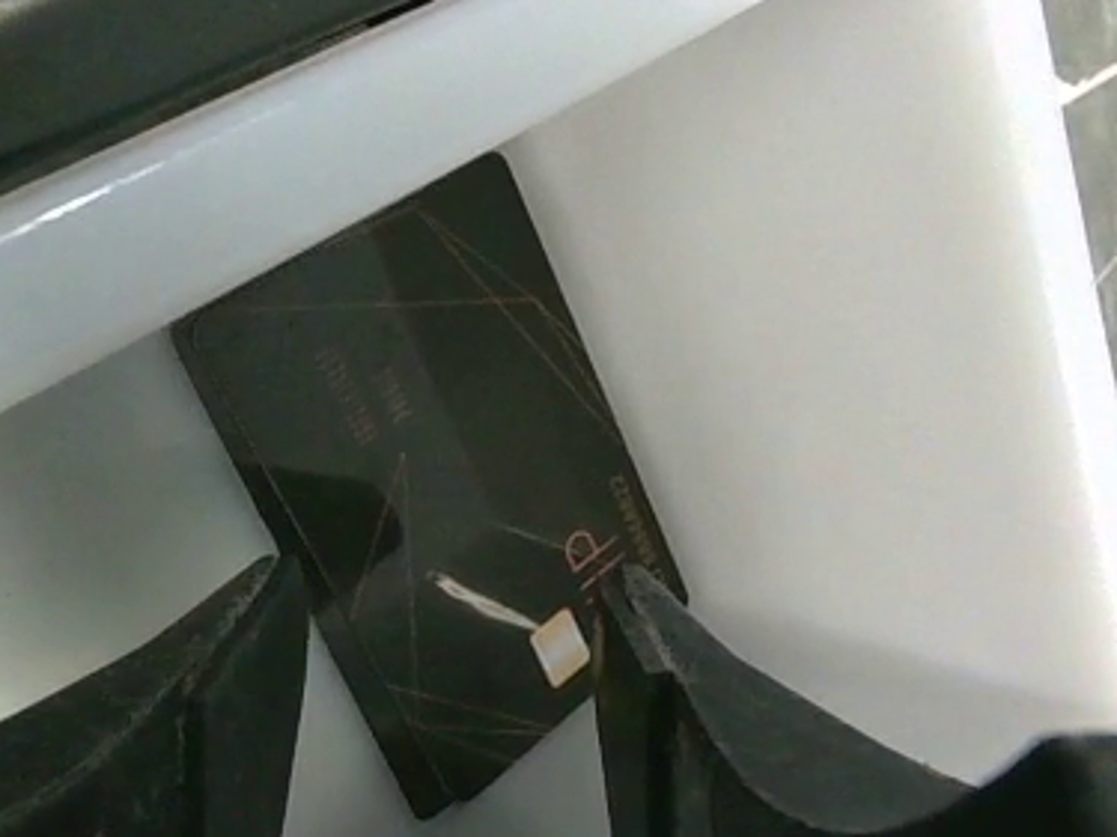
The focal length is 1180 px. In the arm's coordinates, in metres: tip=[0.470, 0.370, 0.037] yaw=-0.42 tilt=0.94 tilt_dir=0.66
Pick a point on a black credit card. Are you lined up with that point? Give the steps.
Black credit card: at (400, 391)
Going straight down, the gripper lands at: (383, 549)
Error right in the image ≈ 0.002 m
Error up in the image ≈ 0.023 m
Image right, in the arm's axes = (cos(yaw), sin(yaw)) = (cos(-0.42), sin(-0.42)) = (0.913, -0.408)
Image up, in the arm's axes = (-sin(yaw), cos(yaw)) = (0.408, 0.913)
Move = error right × image right + error up × image up = 0.002 × (0.913, -0.408) + 0.023 × (0.408, 0.913) = (0.011, 0.020) m
Goal = tip + move = (0.470, 0.370) + (0.011, 0.020) = (0.481, 0.390) m
Length of the move = √(0.011² + 0.020²) = 0.023 m
Lined up (within 0.02 m)? 0.023 ≥ 0.02, so no
